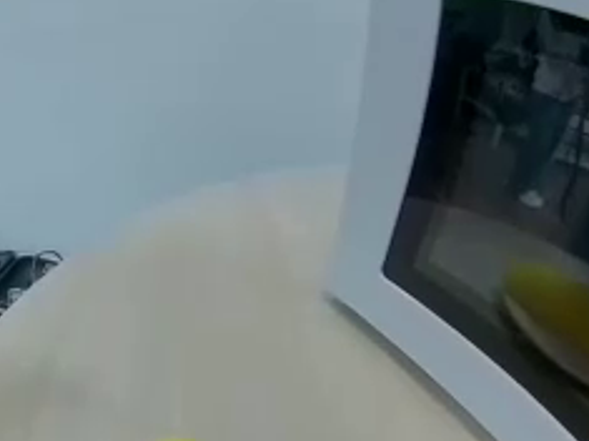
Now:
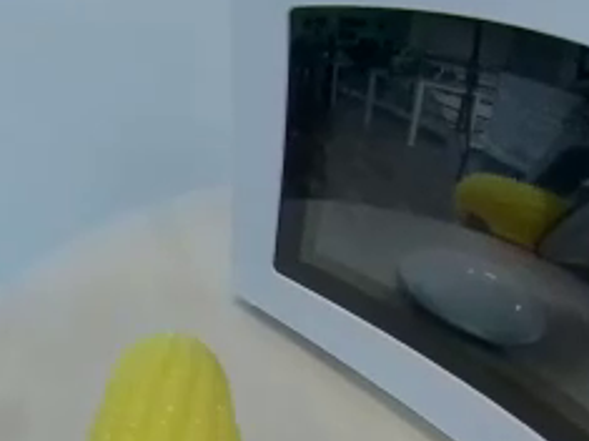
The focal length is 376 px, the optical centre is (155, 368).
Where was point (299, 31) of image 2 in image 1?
[445, 17]
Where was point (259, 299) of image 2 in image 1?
[354, 300]
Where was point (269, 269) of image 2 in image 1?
[375, 271]
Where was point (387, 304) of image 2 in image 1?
[494, 329]
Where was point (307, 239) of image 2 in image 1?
[424, 245]
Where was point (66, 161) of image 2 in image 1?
[144, 126]
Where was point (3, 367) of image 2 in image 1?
[73, 336]
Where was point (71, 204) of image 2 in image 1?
[145, 170]
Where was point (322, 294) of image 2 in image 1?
[426, 306]
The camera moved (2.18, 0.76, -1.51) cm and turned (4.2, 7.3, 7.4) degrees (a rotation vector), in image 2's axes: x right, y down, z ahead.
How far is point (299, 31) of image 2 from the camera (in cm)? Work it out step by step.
Same point in image 1: (445, 17)
Lens distortion: too large to triangulate
Estimated depth ≈ 14.9 cm
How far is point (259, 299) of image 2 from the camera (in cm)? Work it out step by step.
Same point in image 1: (354, 300)
Lens distortion: too large to triangulate
Estimated depth ≈ 28.9 cm
